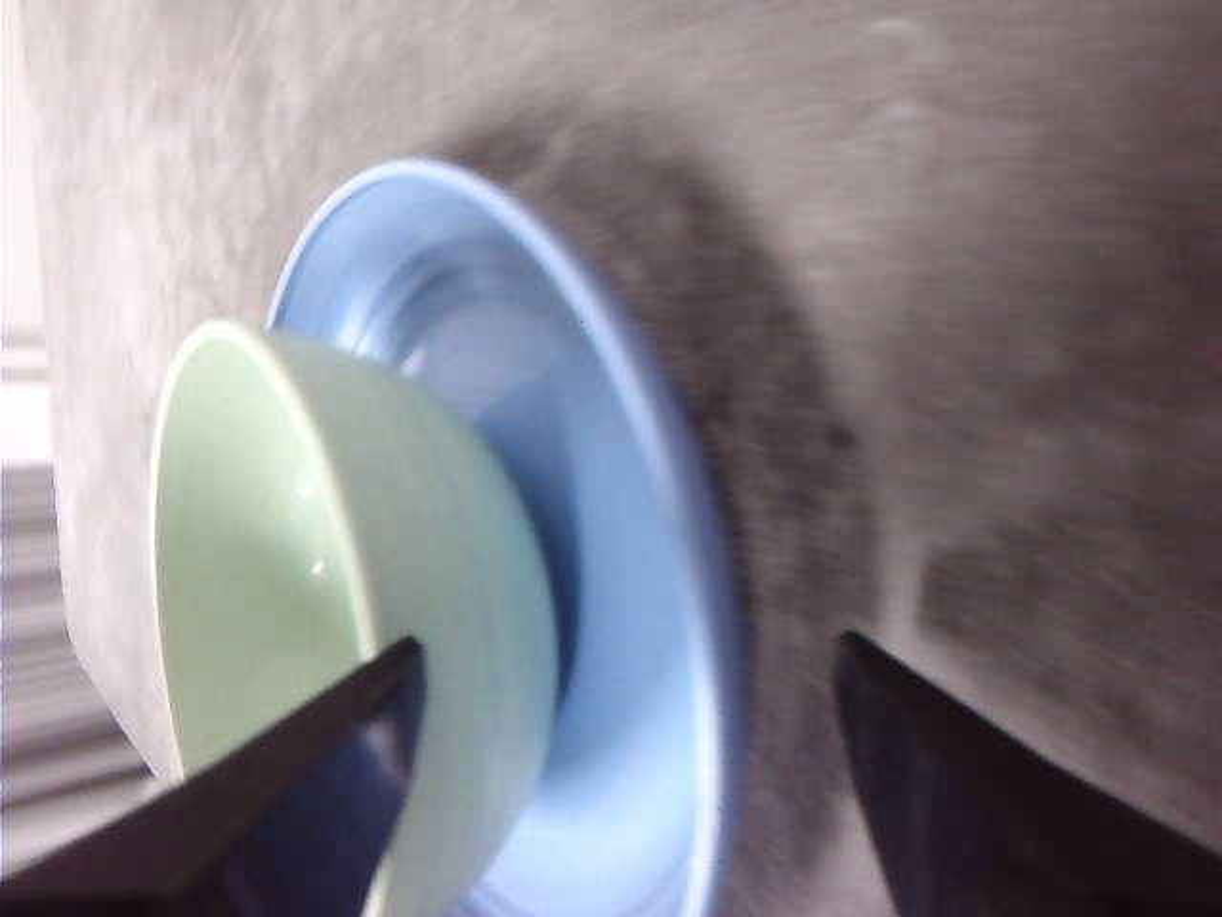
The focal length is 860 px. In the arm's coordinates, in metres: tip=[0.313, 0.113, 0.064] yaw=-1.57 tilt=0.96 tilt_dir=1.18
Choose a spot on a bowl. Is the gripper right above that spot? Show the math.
Bowl: pixel (327, 574)
Where the gripper would land: (807, 625)
Error right in the picture ≈ -0.144 m
Error up in the picture ≈ -0.011 m (measured parallel to the ground, though from here the point appears above the landing spot)
Picture right, in the arm's axes = (cos(yaw), sin(yaw)) = (cos(-1.57), sin(-1.57)) = (0.001, -1.000)
Picture up, in the arm's axes = (-sin(yaw), cos(yaw)) = (1.000, 0.001)
Move = error right × picture right + error up × picture up = -0.144 × (0.001, -1.000) + (-0.011) × (1.000, 0.001) = (-0.011, 0.144) m
Target = tip + move = (0.313, 0.113) + (-0.011, 0.144) = (0.302, 0.257) m
Distance to move = √((-0.011)² + 0.144²) = 0.144 m
Lined up (within 0.02 m)? 0.144 ≥ 0.02, so no
